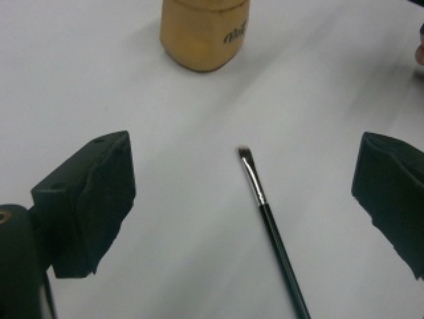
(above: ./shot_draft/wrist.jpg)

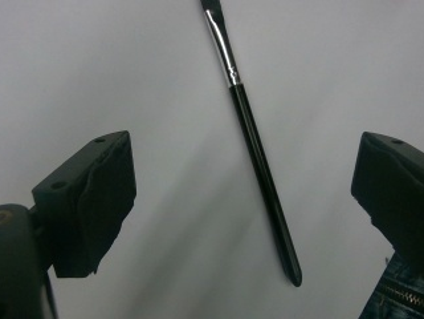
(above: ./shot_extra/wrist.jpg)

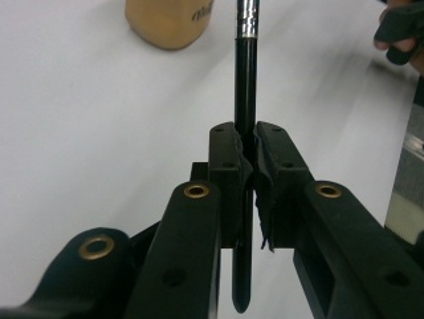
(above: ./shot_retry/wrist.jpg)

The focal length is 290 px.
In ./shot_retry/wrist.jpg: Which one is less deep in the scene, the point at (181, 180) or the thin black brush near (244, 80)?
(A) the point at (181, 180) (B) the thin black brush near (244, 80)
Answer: B
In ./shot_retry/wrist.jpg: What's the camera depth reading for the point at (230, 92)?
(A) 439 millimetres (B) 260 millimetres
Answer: B
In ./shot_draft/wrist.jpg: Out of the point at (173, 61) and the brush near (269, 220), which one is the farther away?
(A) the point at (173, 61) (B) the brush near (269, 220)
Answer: A
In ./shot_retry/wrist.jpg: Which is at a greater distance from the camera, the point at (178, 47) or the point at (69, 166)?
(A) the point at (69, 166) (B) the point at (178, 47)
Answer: B
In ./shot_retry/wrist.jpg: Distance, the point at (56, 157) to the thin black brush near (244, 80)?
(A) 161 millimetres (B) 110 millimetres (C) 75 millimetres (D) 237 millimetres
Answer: A
